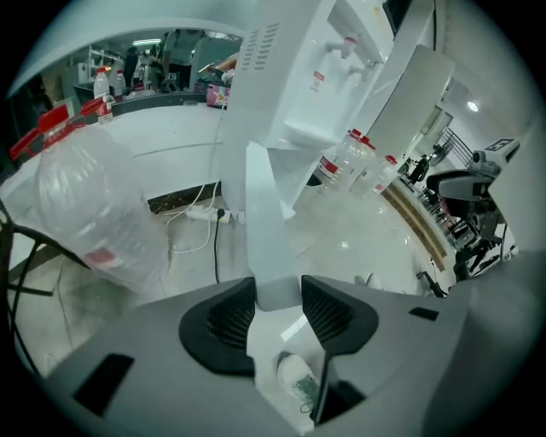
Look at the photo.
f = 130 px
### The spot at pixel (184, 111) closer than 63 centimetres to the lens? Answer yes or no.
yes

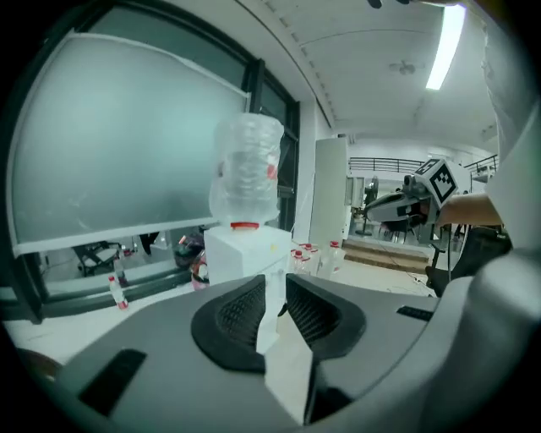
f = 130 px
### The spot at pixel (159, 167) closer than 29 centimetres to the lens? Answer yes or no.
no

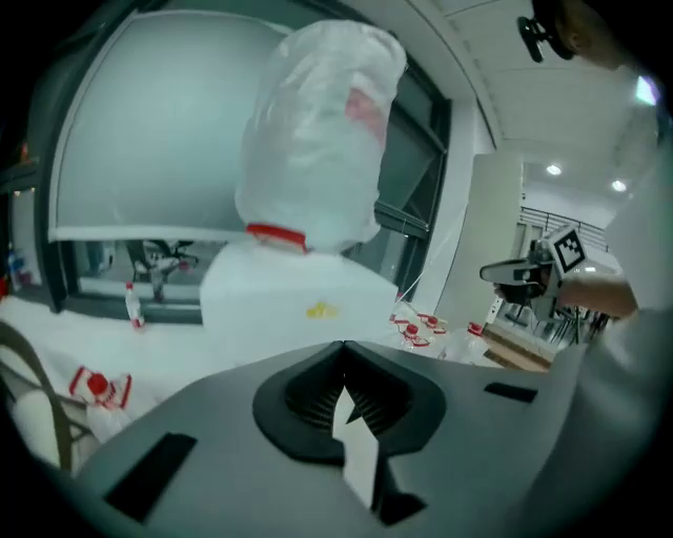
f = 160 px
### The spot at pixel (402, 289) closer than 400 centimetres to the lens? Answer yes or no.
yes

